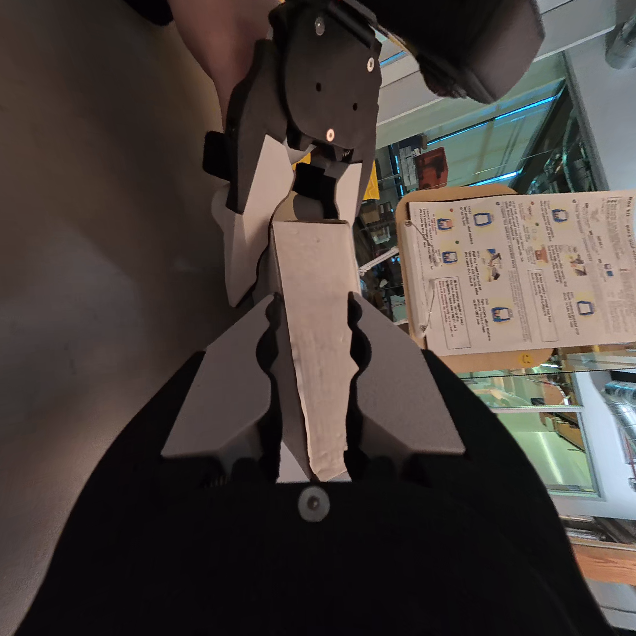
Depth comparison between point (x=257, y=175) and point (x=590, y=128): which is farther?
point (x=590, y=128)
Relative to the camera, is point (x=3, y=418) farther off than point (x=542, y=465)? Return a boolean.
false
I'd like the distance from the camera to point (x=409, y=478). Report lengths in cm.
6.6 cm
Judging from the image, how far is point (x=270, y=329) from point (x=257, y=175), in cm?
8.5 cm
